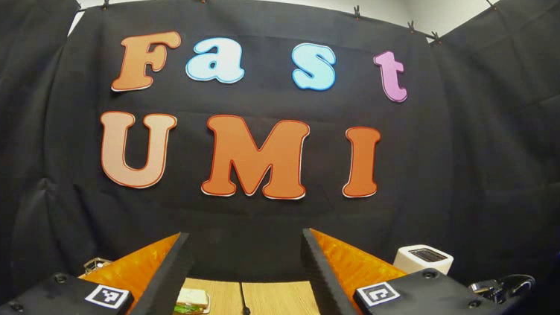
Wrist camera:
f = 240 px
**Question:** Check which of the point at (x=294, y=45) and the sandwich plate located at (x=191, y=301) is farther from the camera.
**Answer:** the point at (x=294, y=45)

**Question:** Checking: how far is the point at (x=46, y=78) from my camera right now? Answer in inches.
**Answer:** 21 inches

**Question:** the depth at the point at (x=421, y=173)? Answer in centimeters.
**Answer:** 86 centimeters

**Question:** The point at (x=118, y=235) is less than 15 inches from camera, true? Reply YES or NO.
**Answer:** NO

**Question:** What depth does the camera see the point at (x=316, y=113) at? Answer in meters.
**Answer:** 0.80 meters

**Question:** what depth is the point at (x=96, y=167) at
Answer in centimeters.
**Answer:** 65 centimeters

